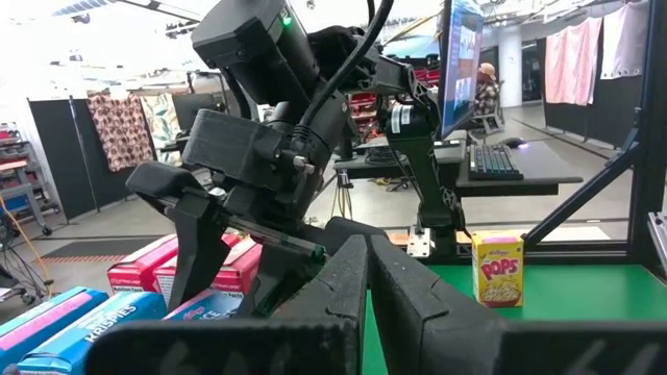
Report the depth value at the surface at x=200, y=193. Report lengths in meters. 0.229 meters
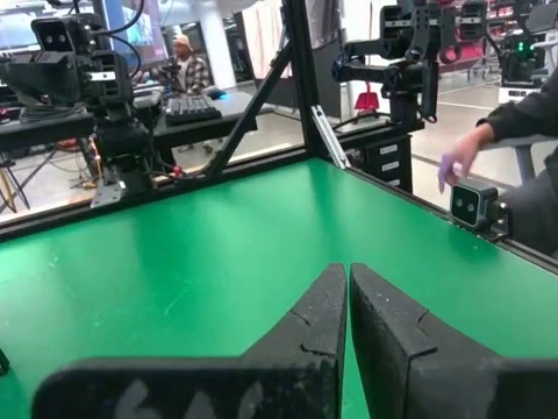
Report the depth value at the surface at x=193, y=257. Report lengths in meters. 0.495 meters
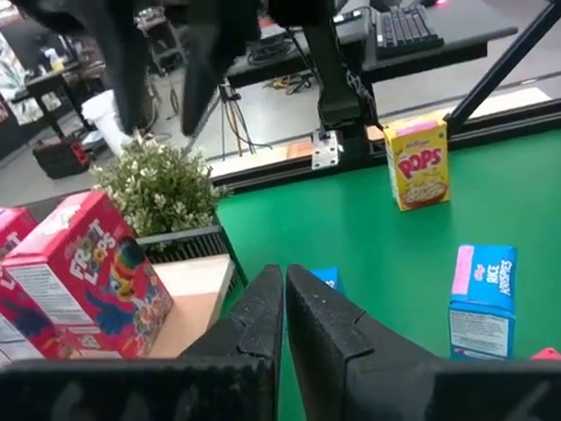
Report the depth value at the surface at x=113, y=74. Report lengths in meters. 0.202 meters
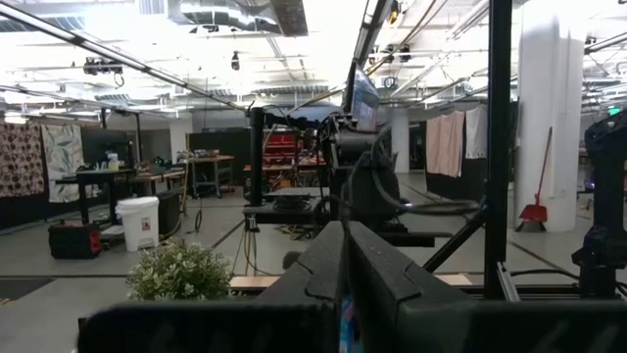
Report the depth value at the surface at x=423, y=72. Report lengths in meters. 5.053 meters
